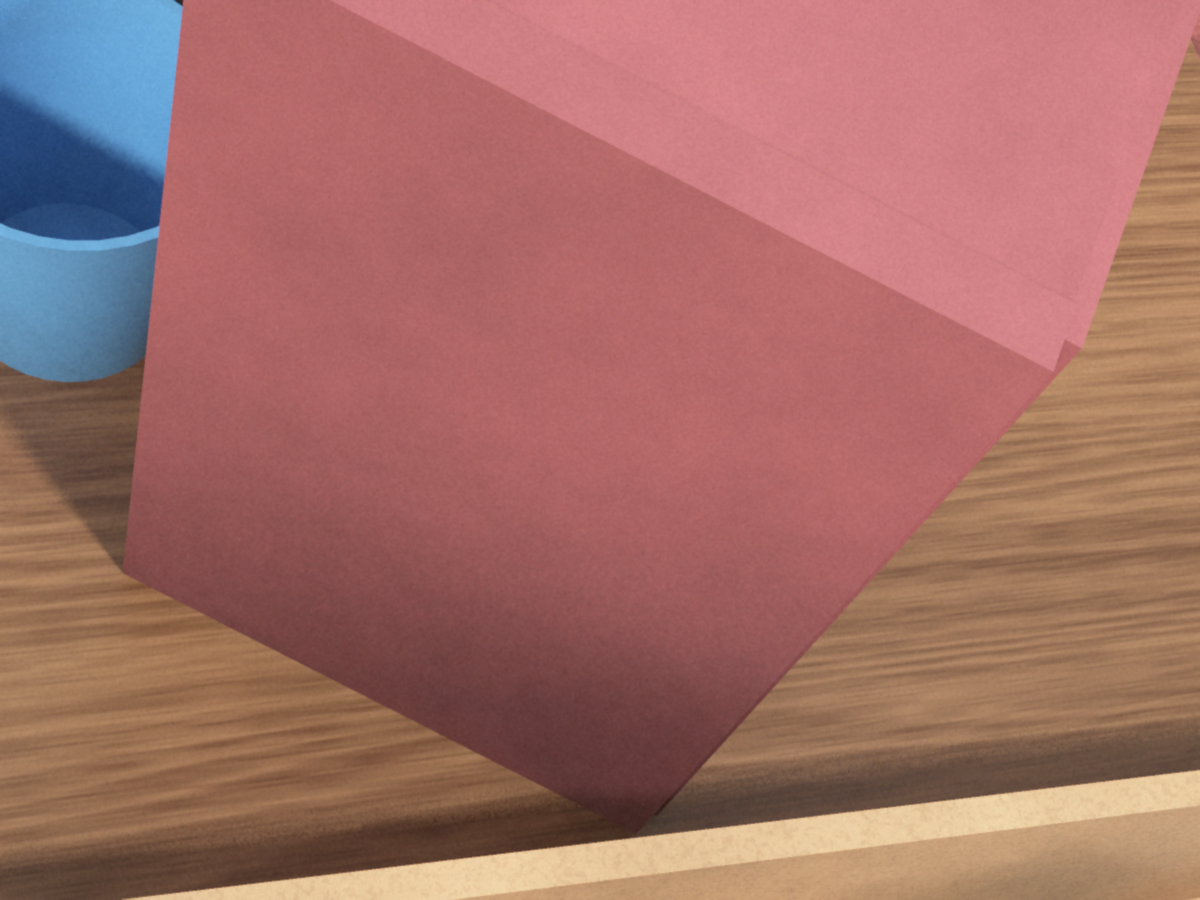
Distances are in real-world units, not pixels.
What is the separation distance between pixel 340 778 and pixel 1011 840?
0.618 feet

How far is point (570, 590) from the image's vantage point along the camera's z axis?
0.474m

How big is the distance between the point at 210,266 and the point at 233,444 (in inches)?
2.79

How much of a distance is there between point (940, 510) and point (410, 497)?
0.240m

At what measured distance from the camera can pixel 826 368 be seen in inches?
14.44

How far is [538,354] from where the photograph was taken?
40.0cm

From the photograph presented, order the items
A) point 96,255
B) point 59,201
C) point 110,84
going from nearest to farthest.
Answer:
1. point 96,255
2. point 110,84
3. point 59,201

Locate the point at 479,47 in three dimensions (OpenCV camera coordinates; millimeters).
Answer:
(-21, -69, 344)

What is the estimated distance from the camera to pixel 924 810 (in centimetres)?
46.8

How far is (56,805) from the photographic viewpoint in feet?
1.766

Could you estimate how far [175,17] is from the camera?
21.75 inches

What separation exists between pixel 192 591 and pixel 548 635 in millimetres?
121

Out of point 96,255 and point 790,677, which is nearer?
point 96,255

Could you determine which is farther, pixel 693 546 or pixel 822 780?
pixel 822 780

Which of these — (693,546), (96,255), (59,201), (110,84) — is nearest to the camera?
(693,546)

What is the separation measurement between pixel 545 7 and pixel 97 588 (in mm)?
280

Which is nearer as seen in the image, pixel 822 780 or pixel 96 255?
pixel 96 255

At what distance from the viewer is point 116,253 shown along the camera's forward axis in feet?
1.693

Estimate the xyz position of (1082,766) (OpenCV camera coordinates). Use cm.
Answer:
(14.9, 9.8, 62.1)

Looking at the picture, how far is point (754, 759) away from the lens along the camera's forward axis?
0.595m

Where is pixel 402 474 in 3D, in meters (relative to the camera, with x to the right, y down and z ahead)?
(-0.045, 0.006, 0.462)

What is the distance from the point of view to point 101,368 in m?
0.591

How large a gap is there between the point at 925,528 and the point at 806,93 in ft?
1.018
